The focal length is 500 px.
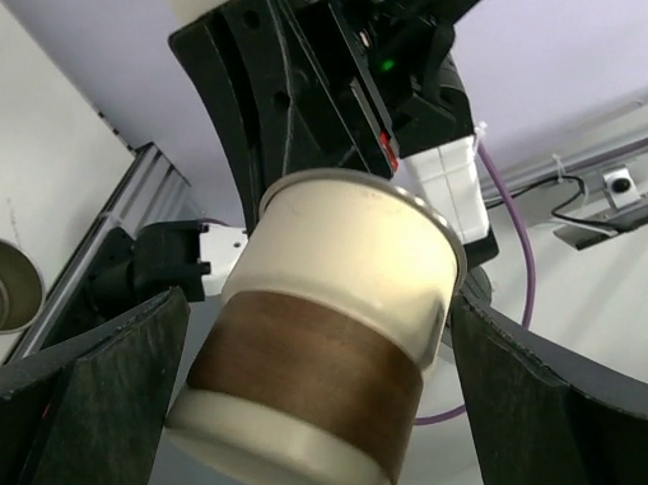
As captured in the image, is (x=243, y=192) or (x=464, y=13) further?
(x=464, y=13)

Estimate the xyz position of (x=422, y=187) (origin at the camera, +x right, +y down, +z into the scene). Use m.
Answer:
(0.082, -0.046, 0.416)

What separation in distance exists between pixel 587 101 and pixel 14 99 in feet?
2.490

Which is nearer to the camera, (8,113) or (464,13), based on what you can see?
(464,13)

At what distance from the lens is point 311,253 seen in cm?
13.5

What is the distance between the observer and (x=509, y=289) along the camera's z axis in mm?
893

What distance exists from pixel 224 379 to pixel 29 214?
1.657ft

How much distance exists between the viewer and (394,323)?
13.0 cm

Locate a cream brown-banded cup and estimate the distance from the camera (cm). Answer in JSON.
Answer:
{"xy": [313, 365], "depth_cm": 11.8}

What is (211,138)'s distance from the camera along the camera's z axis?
0.765m

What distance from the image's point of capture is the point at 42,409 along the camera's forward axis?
0.263 feet

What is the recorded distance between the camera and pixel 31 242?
20.52 inches

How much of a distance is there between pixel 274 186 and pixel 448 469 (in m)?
1.521

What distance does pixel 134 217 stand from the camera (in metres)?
0.674

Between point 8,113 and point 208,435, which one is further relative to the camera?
point 8,113

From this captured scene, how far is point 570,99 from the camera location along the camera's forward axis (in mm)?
723

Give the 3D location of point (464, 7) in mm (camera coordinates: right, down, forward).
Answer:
(79, -134, 279)

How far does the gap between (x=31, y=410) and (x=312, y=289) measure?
68mm
